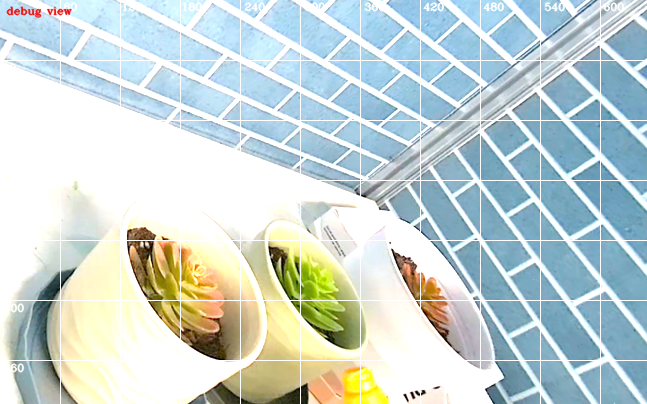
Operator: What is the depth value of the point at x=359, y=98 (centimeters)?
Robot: 78.8 cm
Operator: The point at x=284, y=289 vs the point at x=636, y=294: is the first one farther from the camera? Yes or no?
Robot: No
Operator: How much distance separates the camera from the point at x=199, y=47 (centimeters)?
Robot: 56.9 cm
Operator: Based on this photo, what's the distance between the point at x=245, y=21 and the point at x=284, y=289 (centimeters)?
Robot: 31.3 cm
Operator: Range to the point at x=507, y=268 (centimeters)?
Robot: 87.5 cm
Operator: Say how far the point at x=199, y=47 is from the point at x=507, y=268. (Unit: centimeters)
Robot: 53.0 cm
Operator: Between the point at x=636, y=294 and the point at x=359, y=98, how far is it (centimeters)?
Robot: 37.4 cm
